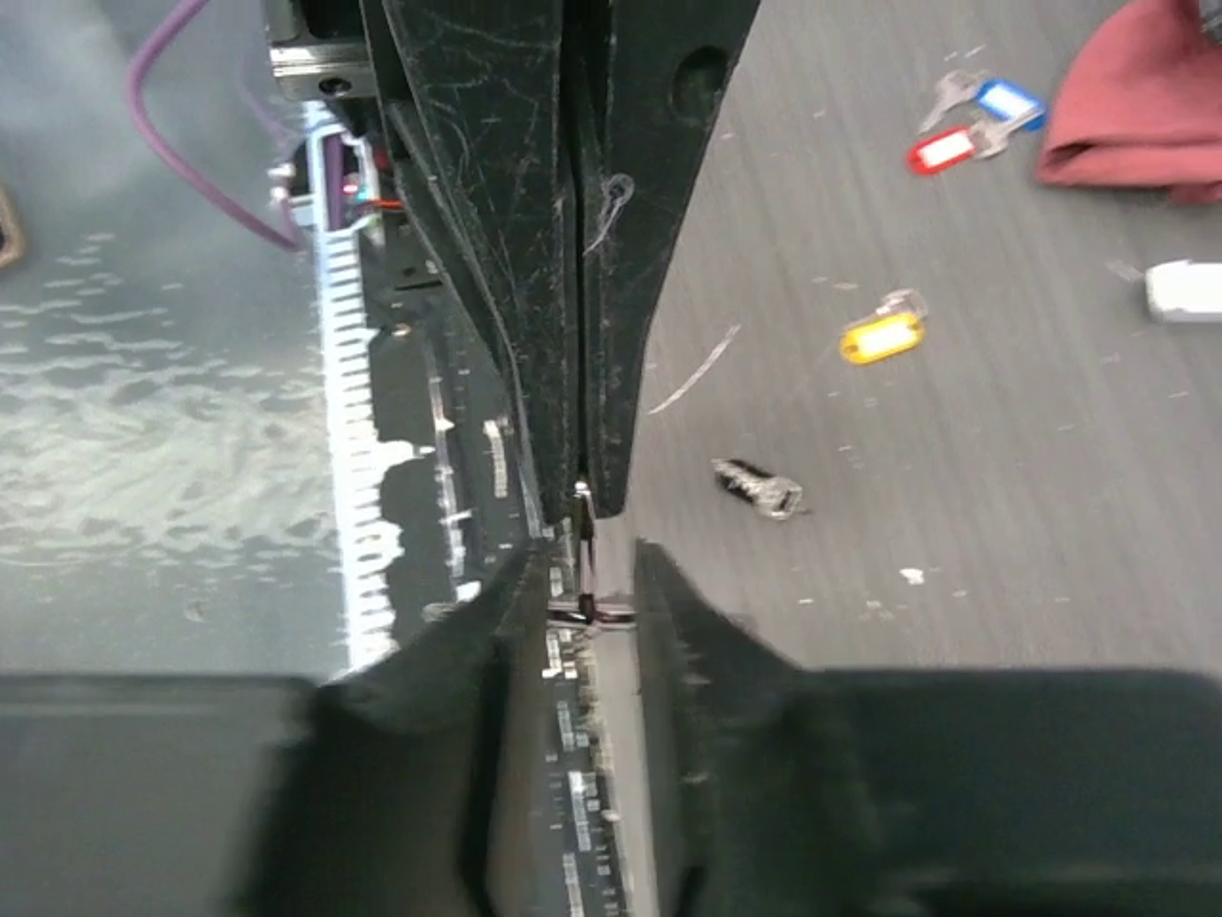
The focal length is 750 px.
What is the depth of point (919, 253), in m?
0.48
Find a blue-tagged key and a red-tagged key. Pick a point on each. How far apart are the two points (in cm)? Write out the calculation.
Blue-tagged key: at (999, 96), depth ~ 50.0 cm
Red-tagged key: at (948, 148), depth ~ 49.2 cm
Difference in the image plane ~ 5.4 cm
Depth difference = 50.0 - 49.2 = 0.8 cm
Straight-line distance = sqrt(difference in the image plane**2 + depth difference**2) = sqrt(5.4**2 + 0.8**2) = 5.5 cm
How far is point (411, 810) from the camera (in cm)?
7.1
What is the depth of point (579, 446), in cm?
13.1
